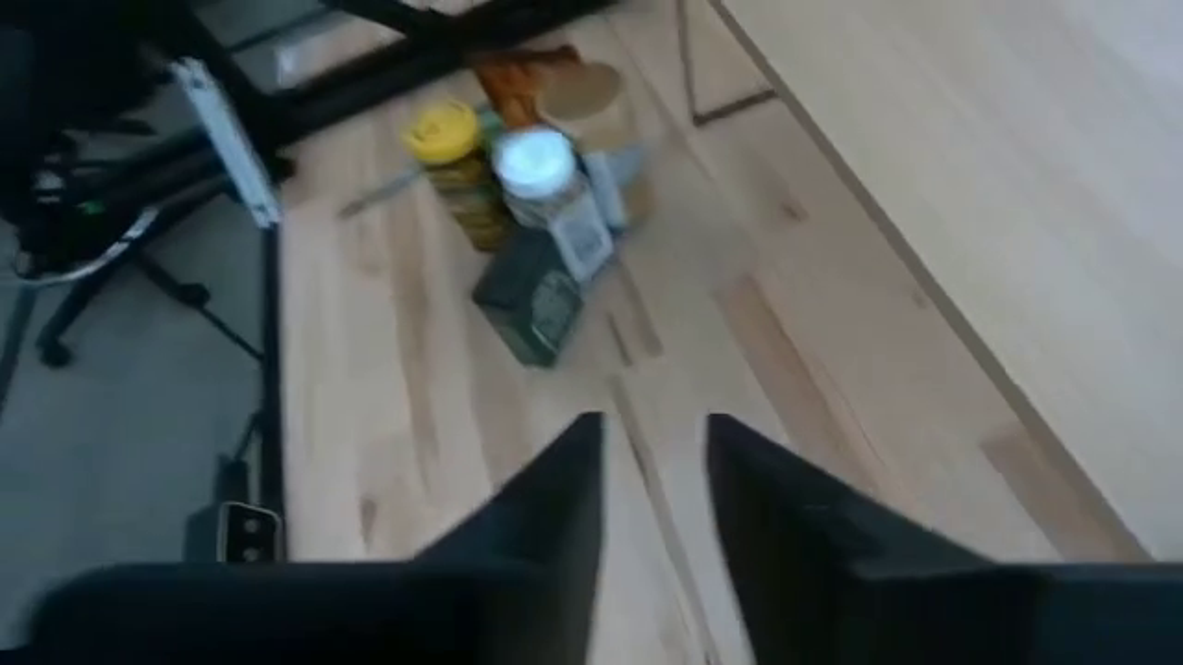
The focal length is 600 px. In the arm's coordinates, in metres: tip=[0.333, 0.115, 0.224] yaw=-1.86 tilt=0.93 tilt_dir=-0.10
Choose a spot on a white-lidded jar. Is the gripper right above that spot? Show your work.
White-lidded jar: pixel (536, 165)
Spot straight below the gripper: (738, 606)
Error right in the picture ≈ -0.082 m
Error up in the picture ≈ 0.227 m
Picture right, in the arm's axes = (cos(yaw), sin(yaw)) = (cos(-1.86), sin(-1.86)) = (-0.285, -0.958)
Picture up, in the arm's axes = (-sin(yaw), cos(yaw)) = (0.958, -0.285)
Move = error right × picture right + error up × picture up = -0.082 × (-0.285, -0.958) + 0.227 × (0.958, -0.285) = (0.241, 0.014) m
Target = tip + move = (0.333, 0.115) + (0.241, 0.014) = (0.574, 0.129) m
Distance to move = √(0.241² + 0.014²) = 0.241 m
Lined up (within 0.02 m)? 0.241 ≥ 0.02, so no
